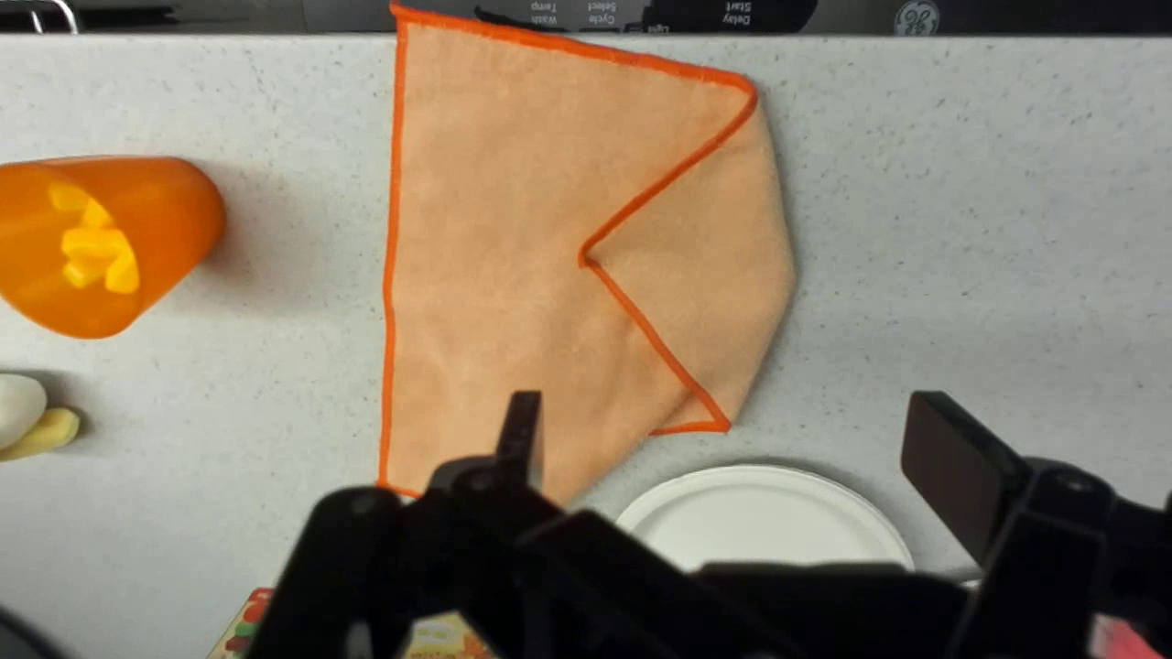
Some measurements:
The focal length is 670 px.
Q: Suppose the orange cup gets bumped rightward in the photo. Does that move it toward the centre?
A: yes
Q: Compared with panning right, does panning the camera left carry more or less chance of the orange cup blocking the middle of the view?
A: more
